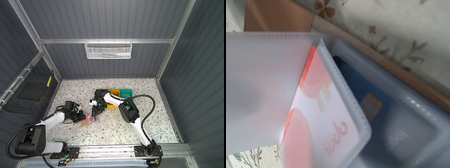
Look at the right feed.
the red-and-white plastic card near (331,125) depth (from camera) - 3.3 inches
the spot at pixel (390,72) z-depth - 3.8 inches
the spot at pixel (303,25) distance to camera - 4.6 inches
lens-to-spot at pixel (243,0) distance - 6.0 inches
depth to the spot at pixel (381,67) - 3.8 inches
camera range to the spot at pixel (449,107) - 3.4 inches
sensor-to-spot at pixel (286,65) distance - 3.6 inches
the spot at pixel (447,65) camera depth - 3.4 inches
